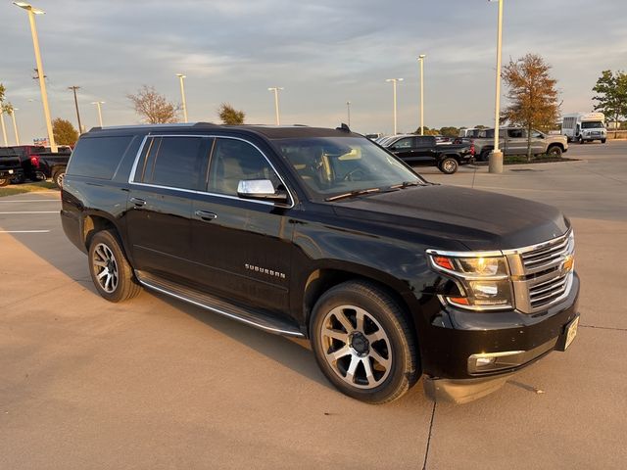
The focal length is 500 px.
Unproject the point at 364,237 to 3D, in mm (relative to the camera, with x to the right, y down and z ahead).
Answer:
(327, 16, 3170)

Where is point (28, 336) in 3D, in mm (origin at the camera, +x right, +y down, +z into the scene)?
(-2679, 955, 4699)

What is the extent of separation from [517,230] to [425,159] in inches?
800

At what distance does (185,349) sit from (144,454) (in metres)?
1.46

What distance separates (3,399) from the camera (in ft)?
11.7

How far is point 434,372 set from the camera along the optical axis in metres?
3.00

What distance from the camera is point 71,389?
368 cm

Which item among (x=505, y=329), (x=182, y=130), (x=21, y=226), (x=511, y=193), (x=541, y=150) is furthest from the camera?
(x=541, y=150)

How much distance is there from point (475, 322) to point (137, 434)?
7.09 ft

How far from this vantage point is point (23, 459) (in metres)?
2.88

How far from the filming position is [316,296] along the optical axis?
3.59 m

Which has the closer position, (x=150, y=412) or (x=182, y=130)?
(x=150, y=412)

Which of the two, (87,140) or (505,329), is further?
(87,140)

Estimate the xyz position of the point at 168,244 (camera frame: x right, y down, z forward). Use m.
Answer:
(-1.35, 0.09, 4.64)

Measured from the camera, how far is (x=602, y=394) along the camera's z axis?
3373 mm

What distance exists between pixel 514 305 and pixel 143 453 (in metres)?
2.33

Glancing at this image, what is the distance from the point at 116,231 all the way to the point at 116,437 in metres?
2.84

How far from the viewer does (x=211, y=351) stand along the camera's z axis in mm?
4266

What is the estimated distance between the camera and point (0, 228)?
36.1 ft

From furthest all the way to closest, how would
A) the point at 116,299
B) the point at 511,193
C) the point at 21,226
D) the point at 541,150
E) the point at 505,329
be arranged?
the point at 541,150
the point at 511,193
the point at 21,226
the point at 116,299
the point at 505,329

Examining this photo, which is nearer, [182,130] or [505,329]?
[505,329]

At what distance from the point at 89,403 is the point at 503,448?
2.71 m

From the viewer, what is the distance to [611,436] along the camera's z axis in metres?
2.92
